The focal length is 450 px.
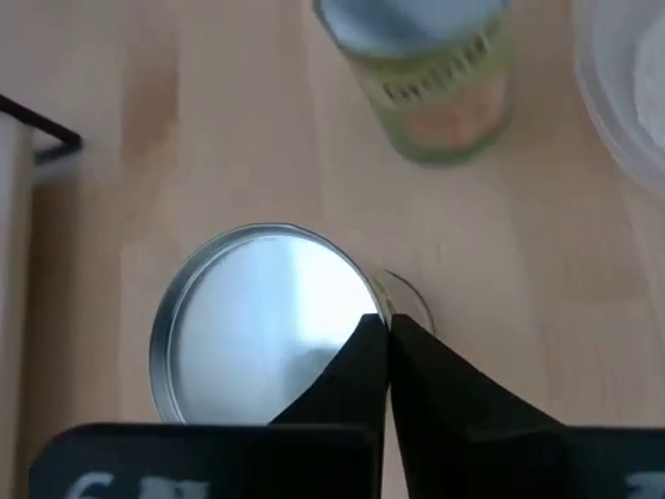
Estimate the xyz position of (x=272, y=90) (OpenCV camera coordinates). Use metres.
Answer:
(-0.037, -0.096, 0.274)

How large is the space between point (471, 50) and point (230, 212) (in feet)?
0.548

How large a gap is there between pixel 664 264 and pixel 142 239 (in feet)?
0.919

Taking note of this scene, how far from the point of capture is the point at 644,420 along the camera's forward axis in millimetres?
174

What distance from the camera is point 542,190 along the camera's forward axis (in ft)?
0.678

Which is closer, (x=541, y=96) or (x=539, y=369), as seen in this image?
(x=539, y=369)

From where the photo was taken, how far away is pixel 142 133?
0.306 metres

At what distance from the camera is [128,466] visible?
36 millimetres

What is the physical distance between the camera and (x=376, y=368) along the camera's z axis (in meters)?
0.076

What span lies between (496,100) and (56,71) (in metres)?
0.338

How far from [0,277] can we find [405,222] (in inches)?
9.19

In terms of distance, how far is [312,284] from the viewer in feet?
0.406

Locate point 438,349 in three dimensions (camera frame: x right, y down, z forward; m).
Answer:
(0.020, 0.019, 0.084)

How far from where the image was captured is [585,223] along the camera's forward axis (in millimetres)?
197

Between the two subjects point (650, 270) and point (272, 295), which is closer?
point (272, 295)

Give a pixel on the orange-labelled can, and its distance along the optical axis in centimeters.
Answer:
[258,322], 12.8 centimeters

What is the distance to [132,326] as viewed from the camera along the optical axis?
0.904 feet

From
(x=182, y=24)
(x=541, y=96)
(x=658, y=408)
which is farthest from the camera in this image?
(x=182, y=24)
